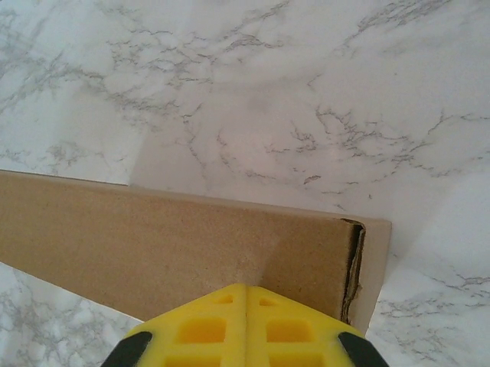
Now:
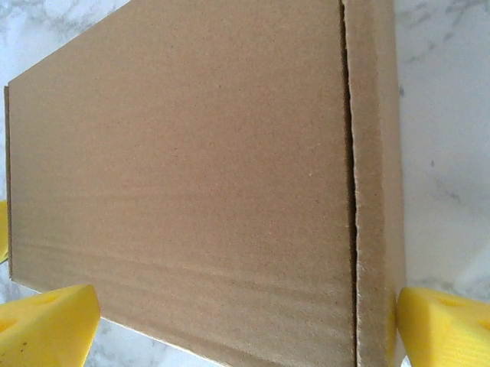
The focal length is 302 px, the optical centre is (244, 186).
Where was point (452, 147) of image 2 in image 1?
[394, 230]
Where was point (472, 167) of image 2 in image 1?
[403, 241]
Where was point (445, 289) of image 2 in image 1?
[390, 306]
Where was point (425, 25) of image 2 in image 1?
[382, 164]
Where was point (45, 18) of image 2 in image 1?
[103, 90]
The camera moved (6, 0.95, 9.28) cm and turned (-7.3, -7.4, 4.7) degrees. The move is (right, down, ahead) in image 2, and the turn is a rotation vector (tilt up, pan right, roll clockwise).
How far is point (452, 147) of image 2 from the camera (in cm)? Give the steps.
Same point in image 1: (394, 230)
Lens distortion: small
With the camera's turn undone = (394, 230) rotated by (7.3, 7.4, -4.7) degrees = (447, 178)
Shift in y = 178 - 147 = 31 px
Pixels from centre = 178 - 186 = -8 px
Depth = (focal length × move down - pixels from centre × move ahead) / shift = (302 × 0.95 - (-8) × 9.28) / 31 = (286.9 - (-74.24)) / 31 = 361.14 / 31 = 11.6 cm
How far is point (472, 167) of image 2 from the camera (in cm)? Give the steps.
Same point in image 1: (403, 241)
Lens distortion: small
With the camera's turn undone = (403, 241) rotated by (7.3, 7.4, -4.7) degrees = (457, 189)
Shift in y = 189 - 167 = 22 px
Pixels from centre = 189 - 186 = 3 px
Depth = (focal length × move down - pixels from centre × move ahead) / shift = (302 × 0.95 - 3 × 9.28) / 22 = (286.9 - 27.84) / 22 = 259.06 / 22 = 11.8 cm
